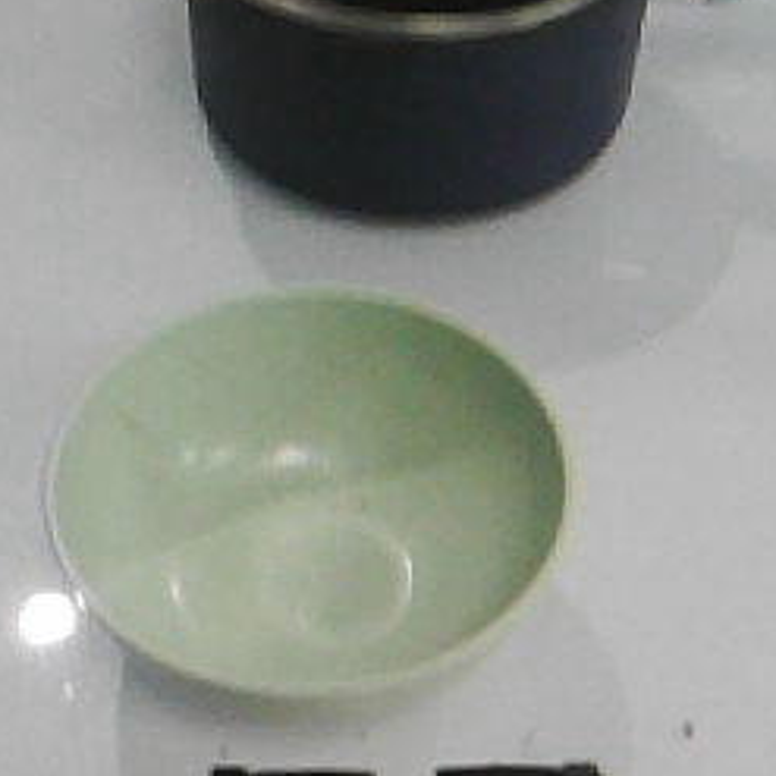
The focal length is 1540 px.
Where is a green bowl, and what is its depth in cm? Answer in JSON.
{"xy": [306, 491], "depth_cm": 46.7}
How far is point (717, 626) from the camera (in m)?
0.441
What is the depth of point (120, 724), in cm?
41.6
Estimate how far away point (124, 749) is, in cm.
41.2
